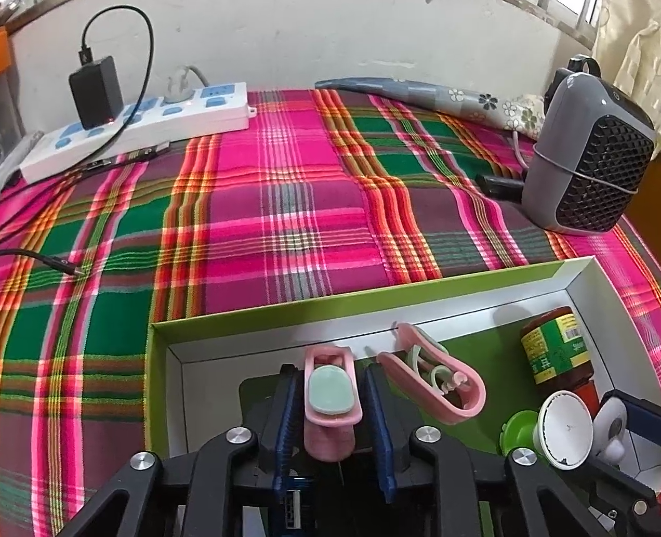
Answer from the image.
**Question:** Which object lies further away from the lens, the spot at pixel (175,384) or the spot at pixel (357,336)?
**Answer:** the spot at pixel (357,336)

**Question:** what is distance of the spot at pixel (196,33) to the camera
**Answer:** Maybe 33.7 cm.

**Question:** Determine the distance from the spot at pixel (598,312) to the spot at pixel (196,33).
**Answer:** roughly 54.2 cm

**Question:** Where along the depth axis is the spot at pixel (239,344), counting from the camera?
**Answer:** About 12.3 cm from the camera.

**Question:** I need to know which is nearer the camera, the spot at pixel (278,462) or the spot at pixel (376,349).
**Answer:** The spot at pixel (278,462) is closest.

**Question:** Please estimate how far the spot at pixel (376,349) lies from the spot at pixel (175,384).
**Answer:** It comes to 8.8 cm.

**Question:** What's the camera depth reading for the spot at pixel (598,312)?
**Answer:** Maybe 14.7 cm.

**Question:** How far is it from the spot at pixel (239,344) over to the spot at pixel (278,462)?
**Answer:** Somewhere around 6.4 cm.

